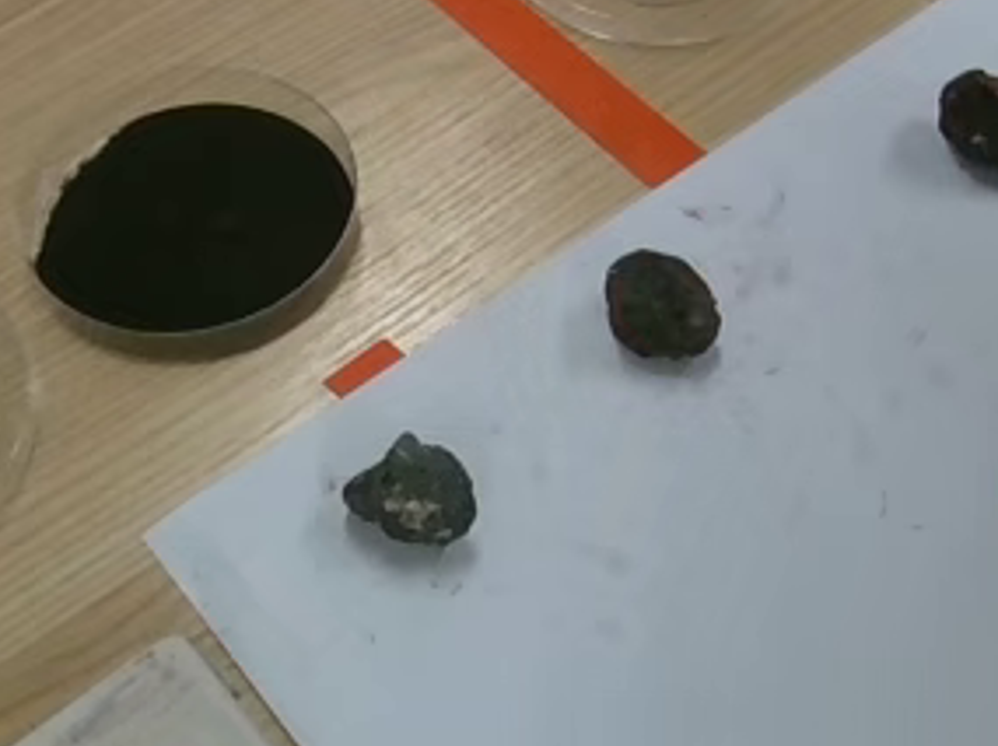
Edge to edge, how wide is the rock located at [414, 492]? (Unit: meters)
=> Approx. 0.023 m
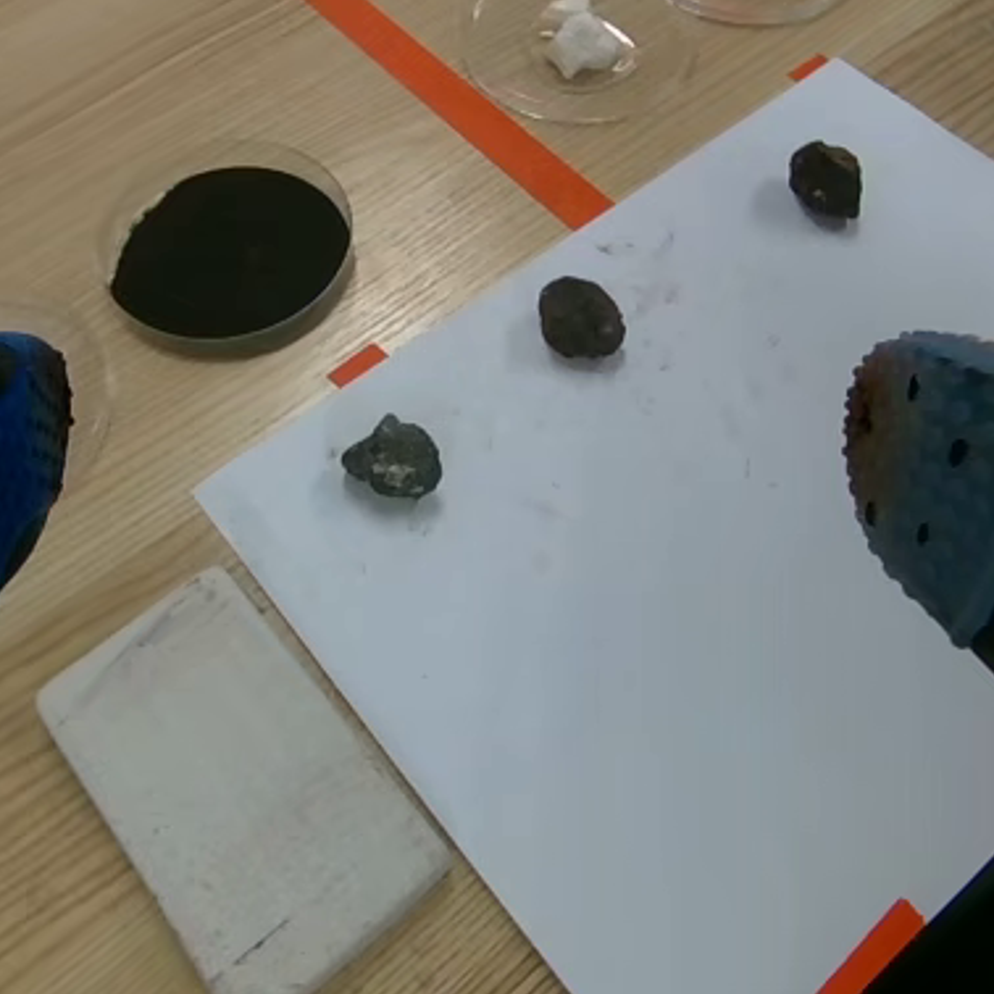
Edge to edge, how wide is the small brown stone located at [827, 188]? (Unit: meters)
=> Approx. 0.022 m
